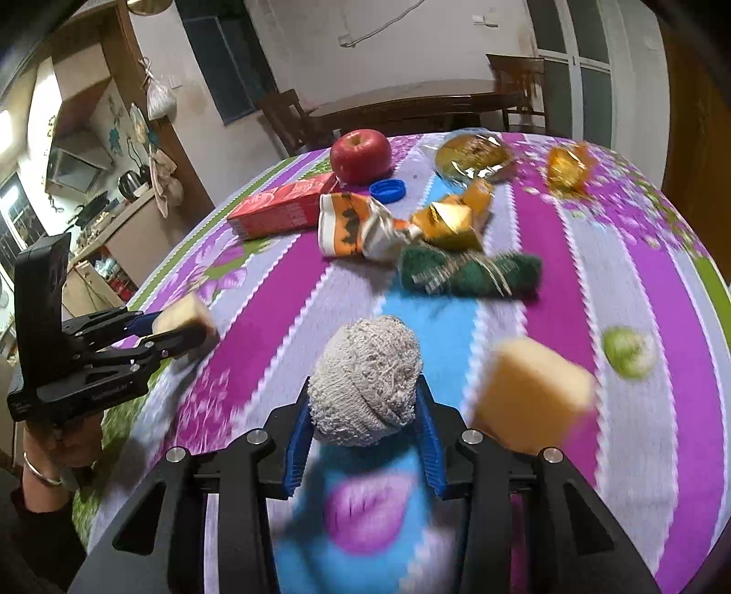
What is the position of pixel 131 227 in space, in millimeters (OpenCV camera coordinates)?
(-1290, -466, 1093)

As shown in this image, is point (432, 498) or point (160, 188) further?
point (160, 188)

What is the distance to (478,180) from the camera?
0.688ft

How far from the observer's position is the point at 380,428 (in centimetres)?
9.8

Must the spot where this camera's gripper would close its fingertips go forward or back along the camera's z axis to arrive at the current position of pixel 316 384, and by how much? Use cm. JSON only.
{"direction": "back", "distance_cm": 2.5}

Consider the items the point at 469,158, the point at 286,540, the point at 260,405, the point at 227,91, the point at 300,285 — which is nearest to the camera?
the point at 286,540

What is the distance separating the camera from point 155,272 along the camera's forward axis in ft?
1.214

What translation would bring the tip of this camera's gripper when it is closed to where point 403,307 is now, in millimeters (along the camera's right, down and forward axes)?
(23, -39, 48)

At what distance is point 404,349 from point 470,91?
3.952 feet

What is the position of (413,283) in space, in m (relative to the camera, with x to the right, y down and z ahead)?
(0.029, -0.018, 0.172)

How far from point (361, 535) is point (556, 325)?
15.0 centimetres

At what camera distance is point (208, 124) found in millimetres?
1159

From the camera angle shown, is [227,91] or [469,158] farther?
[227,91]

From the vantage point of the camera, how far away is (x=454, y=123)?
1.133m

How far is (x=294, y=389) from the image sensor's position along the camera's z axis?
0.157 metres

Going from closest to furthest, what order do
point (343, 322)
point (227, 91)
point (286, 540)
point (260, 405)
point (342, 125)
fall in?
point (286, 540)
point (260, 405)
point (343, 322)
point (342, 125)
point (227, 91)

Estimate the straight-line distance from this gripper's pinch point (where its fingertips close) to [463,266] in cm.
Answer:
9.2

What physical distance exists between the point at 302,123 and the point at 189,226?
109.9 centimetres

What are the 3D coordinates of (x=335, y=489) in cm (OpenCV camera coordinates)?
(-1.4, 8.2, 11.2)

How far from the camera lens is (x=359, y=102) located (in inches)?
40.04

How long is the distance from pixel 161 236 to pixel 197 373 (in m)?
1.613

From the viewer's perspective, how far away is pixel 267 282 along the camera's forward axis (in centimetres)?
24.0

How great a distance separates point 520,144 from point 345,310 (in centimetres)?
41.2

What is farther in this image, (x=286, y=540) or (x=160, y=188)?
(x=160, y=188)

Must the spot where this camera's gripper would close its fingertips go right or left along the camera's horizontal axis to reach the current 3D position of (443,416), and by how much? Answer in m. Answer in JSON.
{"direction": "right", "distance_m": 0.025}

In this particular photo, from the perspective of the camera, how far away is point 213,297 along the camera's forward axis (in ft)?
0.831

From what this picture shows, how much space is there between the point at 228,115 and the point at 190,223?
0.749 meters
